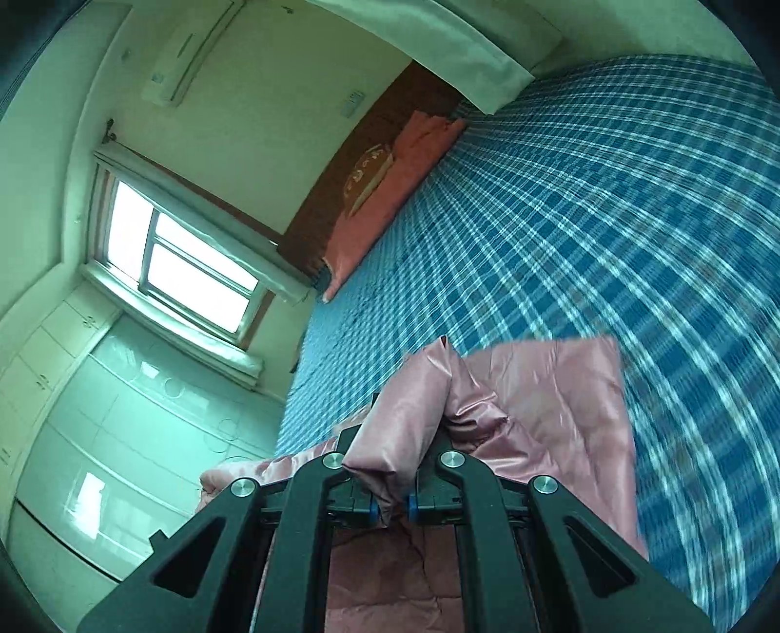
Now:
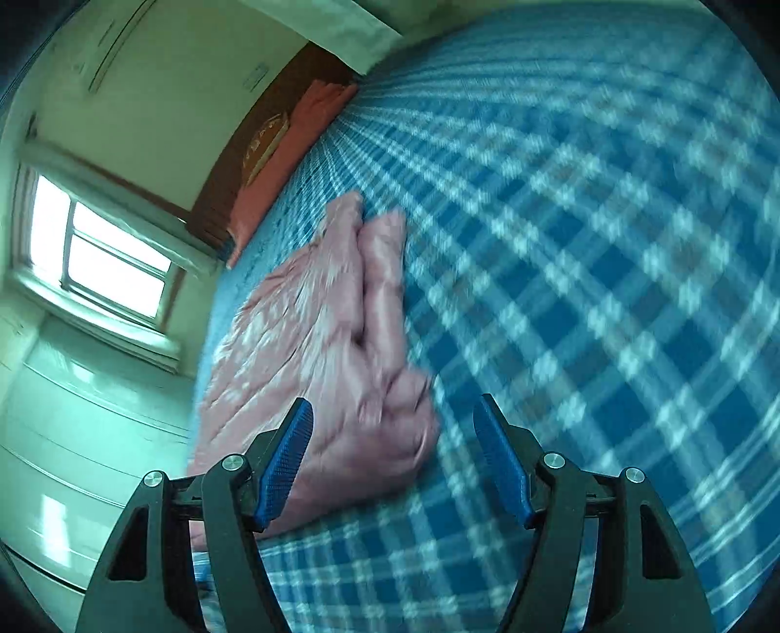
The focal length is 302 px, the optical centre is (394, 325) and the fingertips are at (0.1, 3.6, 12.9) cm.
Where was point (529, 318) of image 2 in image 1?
[734, 499]
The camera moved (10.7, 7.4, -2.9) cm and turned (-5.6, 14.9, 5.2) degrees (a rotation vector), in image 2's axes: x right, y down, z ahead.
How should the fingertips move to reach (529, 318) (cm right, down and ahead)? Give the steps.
Same point in image 1: (734, 499)
Lens distortion: too large to triangulate
Depth by eye ~ 13.6 cm
Right of the camera ~ 6.6 cm
Down from the camera ~ -0.3 cm
From the fingertips = (right, down, depth) - fingertips = (6.6, -0.3, 13.6) - (0.1, 3.6, 12.9) = (6.5, -3.9, 0.7) cm
Would the fingertips close on that exact spot? no
